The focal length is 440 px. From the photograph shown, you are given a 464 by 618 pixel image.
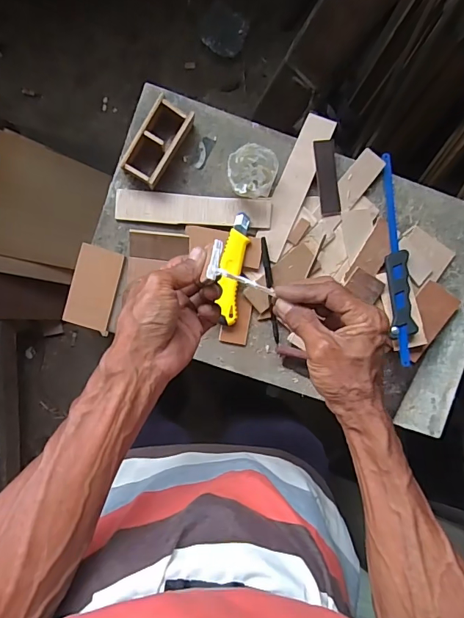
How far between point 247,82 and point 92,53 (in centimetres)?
41.3

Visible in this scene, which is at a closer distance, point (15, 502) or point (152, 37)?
point (15, 502)

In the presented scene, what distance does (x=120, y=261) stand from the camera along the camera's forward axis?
2.022ft

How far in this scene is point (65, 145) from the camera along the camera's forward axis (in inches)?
46.67

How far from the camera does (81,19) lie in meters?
1.13

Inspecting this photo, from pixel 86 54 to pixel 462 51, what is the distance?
2.928 feet

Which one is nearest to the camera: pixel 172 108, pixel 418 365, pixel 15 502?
pixel 15 502

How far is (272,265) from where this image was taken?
61.6 centimetres

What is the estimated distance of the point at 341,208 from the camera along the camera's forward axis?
0.63 m

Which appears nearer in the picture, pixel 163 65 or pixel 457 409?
pixel 457 409

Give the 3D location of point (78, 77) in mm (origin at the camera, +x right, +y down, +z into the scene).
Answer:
(-400, -606, 1140)

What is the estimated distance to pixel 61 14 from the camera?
1.13m

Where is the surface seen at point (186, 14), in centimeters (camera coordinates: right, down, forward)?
(-12.0, -78.3, 115.6)

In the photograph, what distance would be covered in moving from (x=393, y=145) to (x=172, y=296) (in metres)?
0.94

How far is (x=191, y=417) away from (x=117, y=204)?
2.170 ft

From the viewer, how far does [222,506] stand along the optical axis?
36.5cm

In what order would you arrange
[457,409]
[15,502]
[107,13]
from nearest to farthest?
[15,502]
[457,409]
[107,13]

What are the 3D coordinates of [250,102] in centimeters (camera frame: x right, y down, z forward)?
(4.9, -54.7, 115.5)

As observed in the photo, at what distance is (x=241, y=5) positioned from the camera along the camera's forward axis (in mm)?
1151

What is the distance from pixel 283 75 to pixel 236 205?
1.414 feet

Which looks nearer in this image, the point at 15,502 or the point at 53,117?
the point at 15,502

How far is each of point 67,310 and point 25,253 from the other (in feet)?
1.59

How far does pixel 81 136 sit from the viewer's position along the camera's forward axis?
3.871 feet
